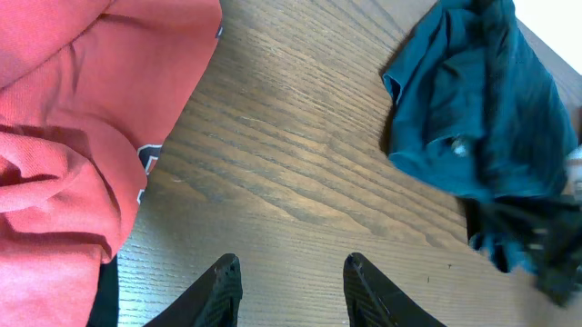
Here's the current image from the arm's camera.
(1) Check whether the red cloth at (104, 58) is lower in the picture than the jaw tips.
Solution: No.
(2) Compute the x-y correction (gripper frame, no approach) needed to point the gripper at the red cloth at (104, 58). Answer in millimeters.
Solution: It's 108 mm left and 53 mm up in the gripper's frame.
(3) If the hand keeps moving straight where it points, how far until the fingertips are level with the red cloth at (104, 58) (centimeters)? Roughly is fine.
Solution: 11 cm more.
